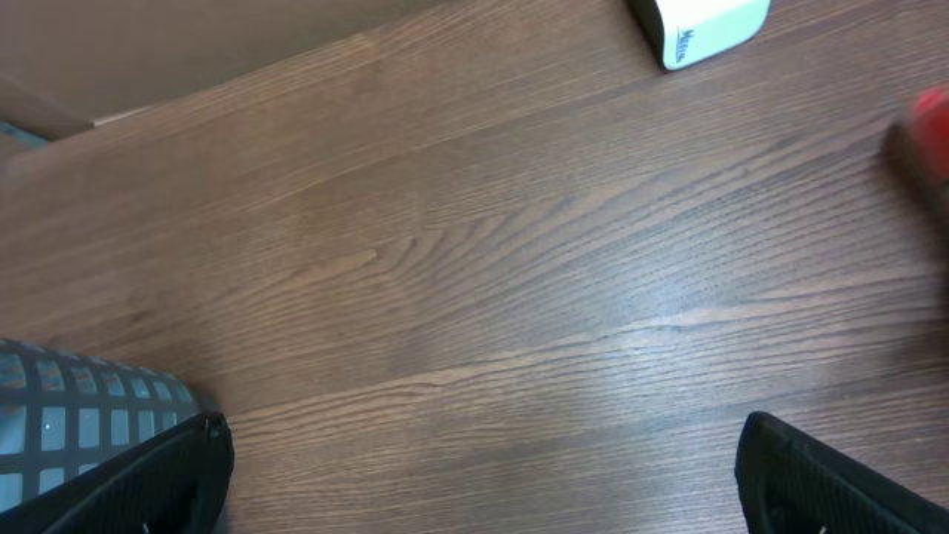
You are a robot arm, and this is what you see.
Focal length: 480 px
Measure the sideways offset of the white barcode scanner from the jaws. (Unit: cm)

Right by 17.6 centimetres.

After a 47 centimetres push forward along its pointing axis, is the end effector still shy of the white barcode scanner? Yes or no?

No.

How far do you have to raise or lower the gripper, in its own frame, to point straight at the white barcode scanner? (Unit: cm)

Up by 7.6 centimetres.

